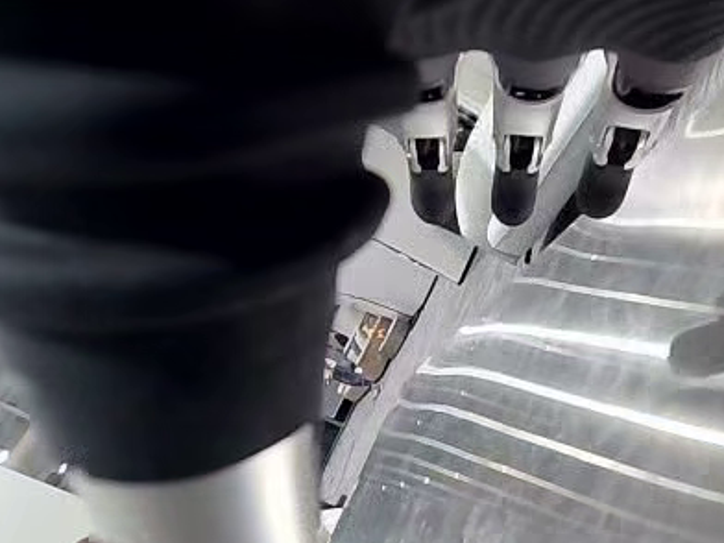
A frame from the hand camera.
> I wonder if the surface at column 207, row 410 is further away from the camera than the surface at column 649, row 409.
A: No B: Yes
A
> What is the true 3D distance from the surface at column 207, row 410 to the surface at column 649, row 409?
A: 0.989 metres B: 0.198 metres C: 0.338 metres D: 0.578 metres
B
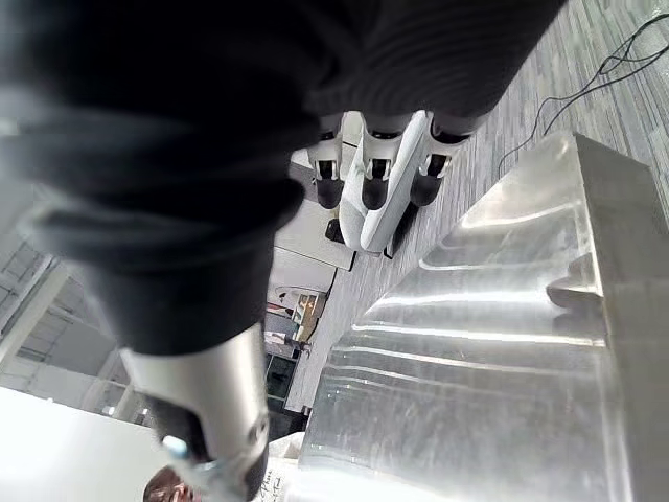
> I wonder if the surface at column 491, row 296 is further away from the camera than the surface at column 568, row 319.
A: No B: Yes
B
> What is the true 3D distance from the surface at column 25, row 21 to the surface at column 491, row 296?
A: 0.438 metres B: 0.273 metres
B
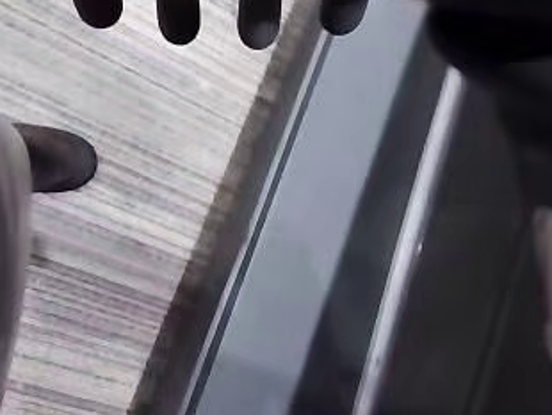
> What is the true 3D distance from the surface at column 191, row 122 to the surface at column 218, row 351?
A: 0.271 metres B: 0.179 metres
A
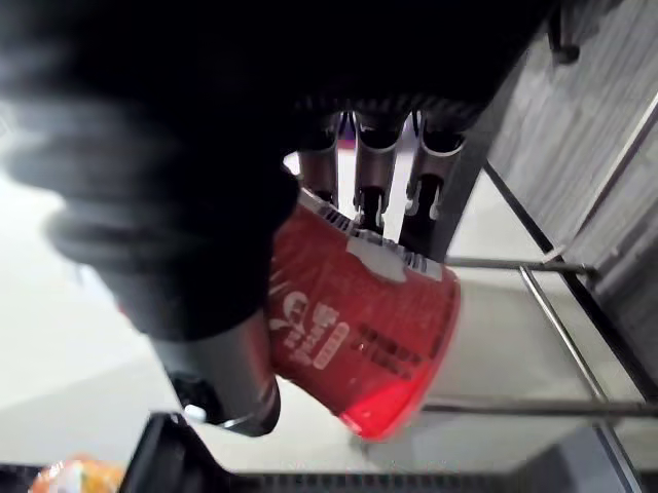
> What is the true 3D distance from the surface at column 538, row 287 to the surface at column 644, row 166?
A: 0.385 metres B: 0.546 metres C: 0.774 metres D: 0.272 metres
A
